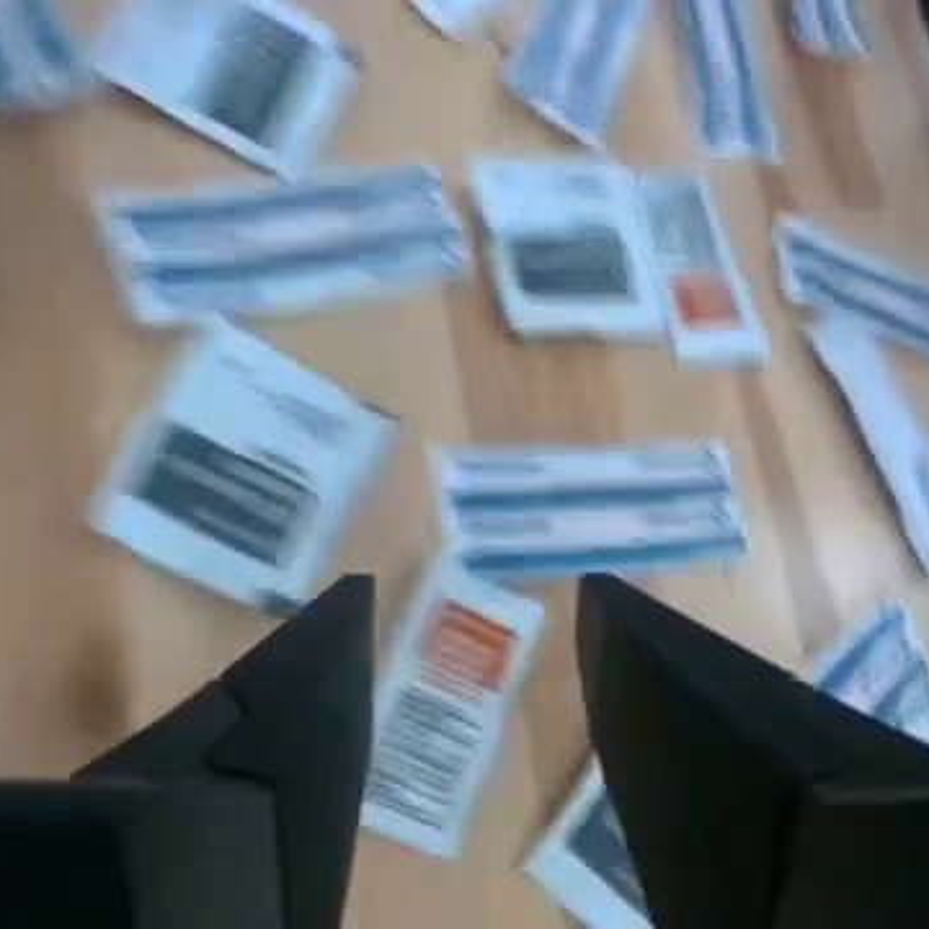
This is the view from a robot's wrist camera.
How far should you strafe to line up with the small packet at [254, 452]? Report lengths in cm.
4.5cm to the left.
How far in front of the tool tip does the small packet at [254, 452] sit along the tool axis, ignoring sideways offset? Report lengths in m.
~0.083m.
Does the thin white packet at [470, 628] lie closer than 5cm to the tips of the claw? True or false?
False.
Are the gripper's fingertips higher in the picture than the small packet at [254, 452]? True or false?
False.
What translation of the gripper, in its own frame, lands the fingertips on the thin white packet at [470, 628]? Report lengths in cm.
0.5cm to the right / 4.7cm down / 7.7cm forward.
